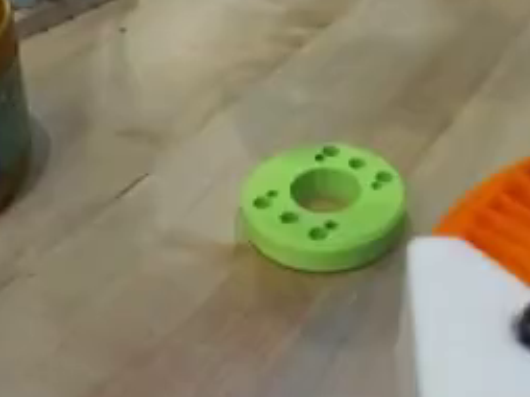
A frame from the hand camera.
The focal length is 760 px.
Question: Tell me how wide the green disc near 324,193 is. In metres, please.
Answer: Around 0.09 metres across.

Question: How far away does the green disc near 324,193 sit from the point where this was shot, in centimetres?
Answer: It's roughly 43 centimetres from the lens.

